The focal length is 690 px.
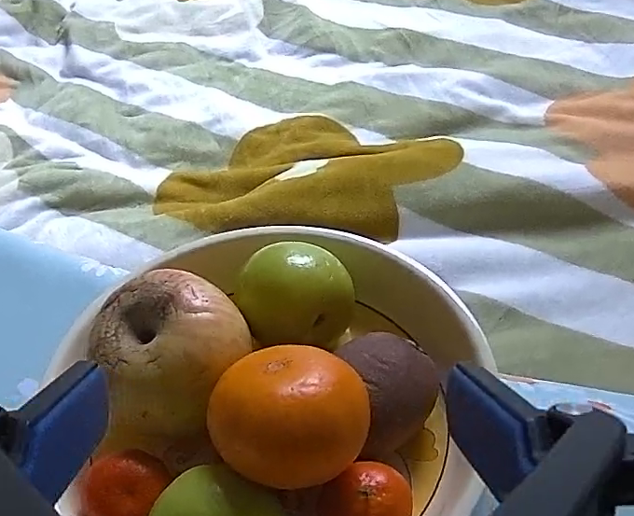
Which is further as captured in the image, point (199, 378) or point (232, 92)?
point (232, 92)

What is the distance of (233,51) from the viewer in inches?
35.81

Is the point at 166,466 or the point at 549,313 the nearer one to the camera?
the point at 166,466

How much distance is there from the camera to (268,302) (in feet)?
1.002

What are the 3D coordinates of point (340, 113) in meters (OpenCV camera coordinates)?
(0.028, -0.167, 0.794)

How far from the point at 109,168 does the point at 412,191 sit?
34.4cm

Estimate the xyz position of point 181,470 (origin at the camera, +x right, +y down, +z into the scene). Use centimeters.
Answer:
(-5.5, 8.9, 27.5)

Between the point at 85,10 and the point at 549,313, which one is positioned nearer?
the point at 549,313

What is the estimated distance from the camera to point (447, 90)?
2.616ft

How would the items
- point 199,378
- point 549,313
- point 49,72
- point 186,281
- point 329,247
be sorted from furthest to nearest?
point 49,72 > point 549,313 > point 329,247 > point 186,281 > point 199,378

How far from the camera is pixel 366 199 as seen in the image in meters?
0.653

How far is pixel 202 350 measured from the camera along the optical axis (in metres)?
0.271

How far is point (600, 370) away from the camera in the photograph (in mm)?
523

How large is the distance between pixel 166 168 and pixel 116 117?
0.465 feet

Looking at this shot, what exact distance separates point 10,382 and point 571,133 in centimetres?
61.5

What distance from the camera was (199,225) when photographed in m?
0.662

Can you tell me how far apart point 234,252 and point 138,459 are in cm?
12.5

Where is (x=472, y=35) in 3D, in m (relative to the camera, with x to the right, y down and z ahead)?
(0.207, -0.289, 0.869)

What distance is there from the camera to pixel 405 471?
0.942 feet

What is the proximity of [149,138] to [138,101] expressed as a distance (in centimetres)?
8.9

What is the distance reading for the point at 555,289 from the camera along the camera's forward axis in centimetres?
58.2

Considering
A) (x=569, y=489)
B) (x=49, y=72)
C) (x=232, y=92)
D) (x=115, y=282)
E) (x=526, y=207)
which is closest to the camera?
(x=569, y=489)

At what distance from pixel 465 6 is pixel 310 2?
0.738ft
